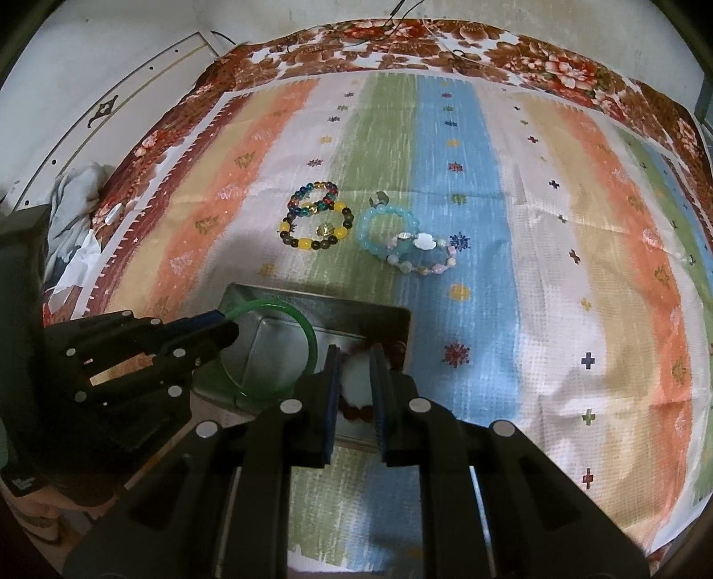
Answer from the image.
Which is at a greater distance from the camera, the spot at column 298, row 139 or the spot at column 579, row 230? -> The spot at column 298, row 139 is the farther one.
Looking at this photo, is the spot at column 475, row 291 farther from the camera than the spot at column 392, row 124? Reply YES or NO. -> NO
What's the depth to the spot at column 349, row 186? [inches] -> That's 12.8 inches.
what depth is the spot at column 238, row 305 at
[inches] -> 8.2 inches or so.
Using depth, how far is the spot at column 475, row 291 from the spot at column 349, row 186? [inches] -> Looks like 7.7 inches.
Kindly provide the distance between the spot at column 298, row 139 and the spot at column 392, row 124. [inches] -> ~6.1 inches
Let me know the depth of the spot at column 218, row 166. [inches] -> About 15.8 inches.
